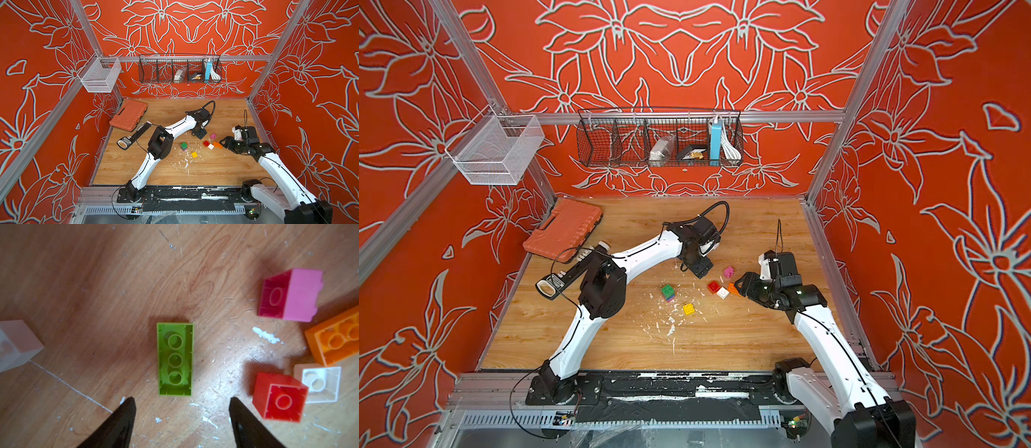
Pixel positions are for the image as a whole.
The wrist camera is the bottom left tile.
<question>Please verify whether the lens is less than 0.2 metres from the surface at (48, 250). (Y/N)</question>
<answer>Y</answer>
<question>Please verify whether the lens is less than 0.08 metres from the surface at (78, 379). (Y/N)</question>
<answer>N</answer>
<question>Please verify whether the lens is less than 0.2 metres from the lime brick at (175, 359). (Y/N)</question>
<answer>Y</answer>
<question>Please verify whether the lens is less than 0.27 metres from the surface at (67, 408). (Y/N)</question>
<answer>Y</answer>
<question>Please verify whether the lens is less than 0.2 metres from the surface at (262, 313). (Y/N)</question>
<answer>Y</answer>
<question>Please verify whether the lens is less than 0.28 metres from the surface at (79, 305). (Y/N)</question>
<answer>Y</answer>
